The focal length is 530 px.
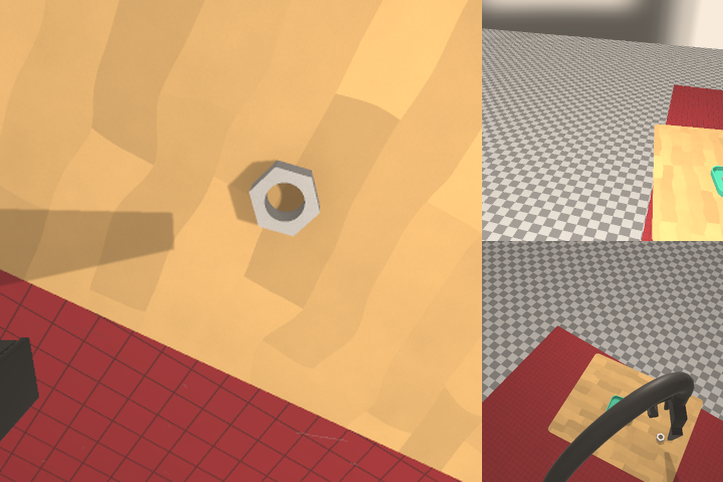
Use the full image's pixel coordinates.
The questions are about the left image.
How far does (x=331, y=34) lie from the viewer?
19.9cm

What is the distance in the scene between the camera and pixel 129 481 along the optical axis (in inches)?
11.40

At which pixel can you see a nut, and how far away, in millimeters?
(276, 216), 217 millimeters

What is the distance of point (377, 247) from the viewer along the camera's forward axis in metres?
0.225

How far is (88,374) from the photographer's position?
0.268 meters

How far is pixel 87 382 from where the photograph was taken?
270 millimetres

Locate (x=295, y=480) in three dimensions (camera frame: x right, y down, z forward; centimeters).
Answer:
(2.9, 12.7, 27.7)

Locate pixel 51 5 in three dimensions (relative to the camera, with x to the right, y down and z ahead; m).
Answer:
(-0.071, -0.089, 0.209)

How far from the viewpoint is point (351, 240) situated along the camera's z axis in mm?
226

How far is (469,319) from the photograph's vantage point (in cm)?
23.2

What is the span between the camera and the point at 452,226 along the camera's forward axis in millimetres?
218

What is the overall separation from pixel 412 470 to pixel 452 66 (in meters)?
0.201
